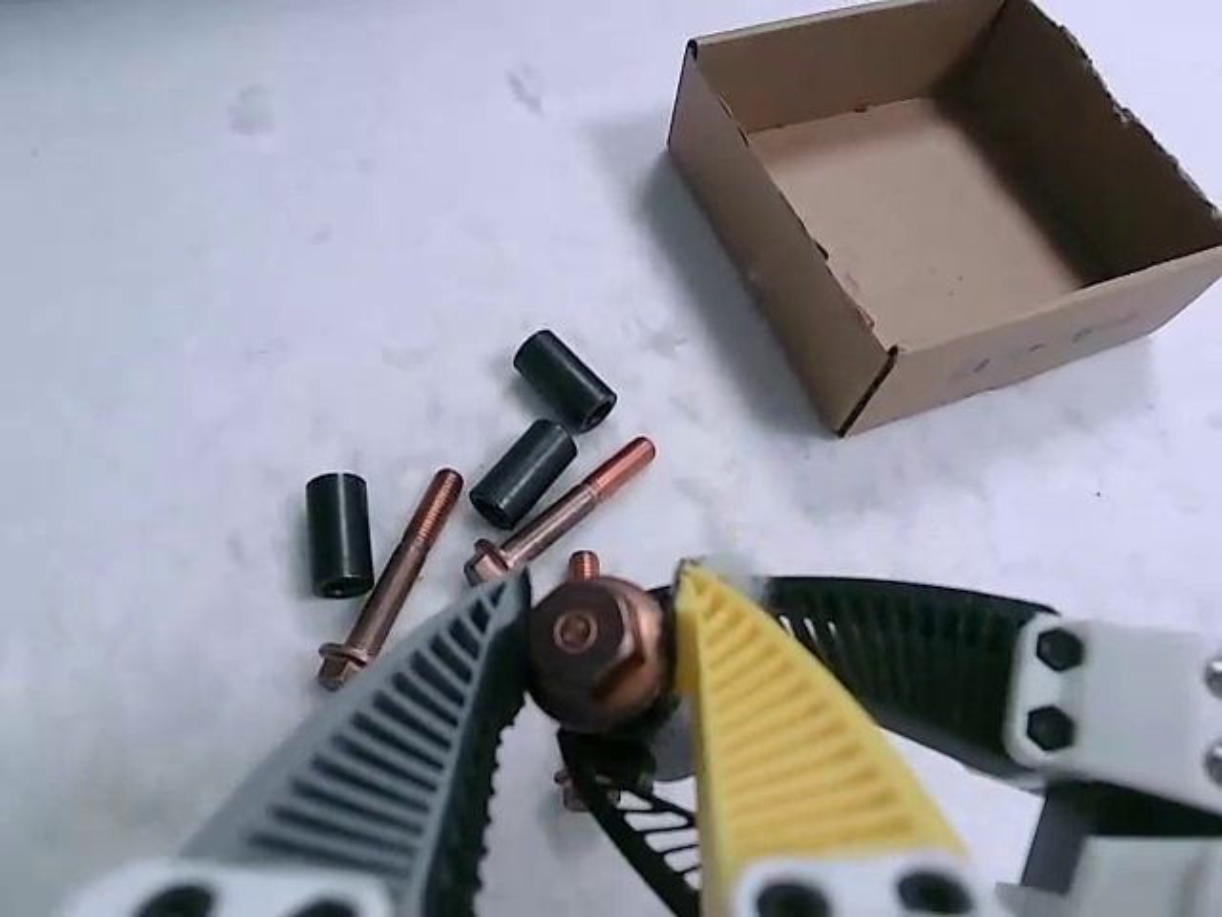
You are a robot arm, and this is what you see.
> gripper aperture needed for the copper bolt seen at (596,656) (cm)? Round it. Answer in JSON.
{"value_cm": 2}
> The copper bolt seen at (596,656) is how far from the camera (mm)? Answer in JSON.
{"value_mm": 117}
